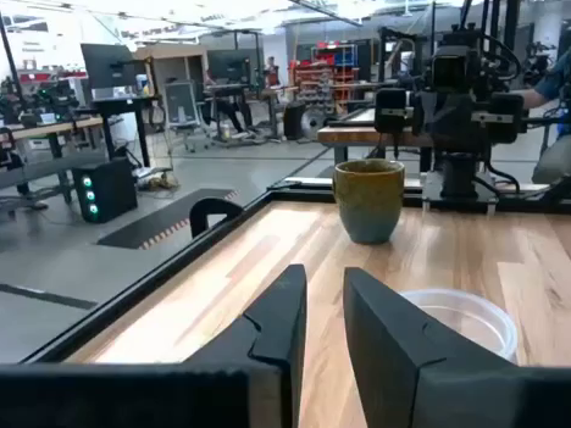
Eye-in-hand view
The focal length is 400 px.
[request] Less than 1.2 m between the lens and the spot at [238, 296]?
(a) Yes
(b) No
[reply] (a)
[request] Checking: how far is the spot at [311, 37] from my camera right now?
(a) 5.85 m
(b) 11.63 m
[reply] (a)
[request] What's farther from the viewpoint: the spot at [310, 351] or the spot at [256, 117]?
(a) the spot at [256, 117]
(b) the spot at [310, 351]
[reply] (a)
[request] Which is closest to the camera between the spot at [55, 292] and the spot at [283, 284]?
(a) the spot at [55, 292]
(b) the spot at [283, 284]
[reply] (b)
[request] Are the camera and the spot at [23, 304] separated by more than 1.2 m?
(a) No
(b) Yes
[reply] (b)
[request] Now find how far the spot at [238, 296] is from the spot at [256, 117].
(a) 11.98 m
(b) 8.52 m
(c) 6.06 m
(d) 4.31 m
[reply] (c)
